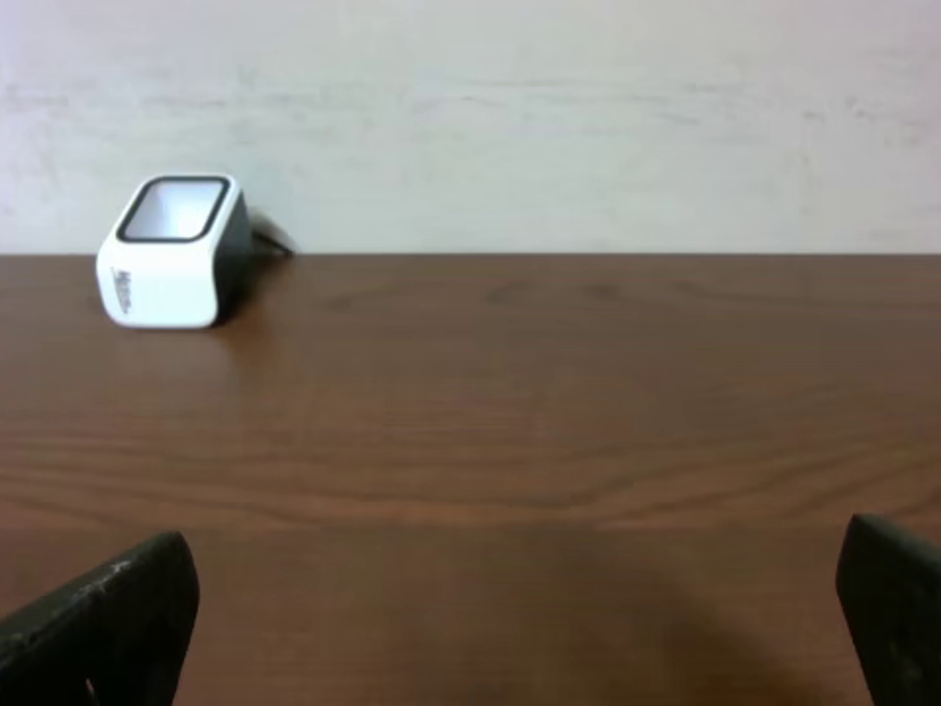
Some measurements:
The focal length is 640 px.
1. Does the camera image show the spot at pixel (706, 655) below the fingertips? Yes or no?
Yes.
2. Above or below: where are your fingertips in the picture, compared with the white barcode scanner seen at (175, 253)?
Below.
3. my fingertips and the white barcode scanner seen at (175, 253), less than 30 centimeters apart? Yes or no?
No.
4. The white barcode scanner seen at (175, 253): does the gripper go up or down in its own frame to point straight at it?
Down.
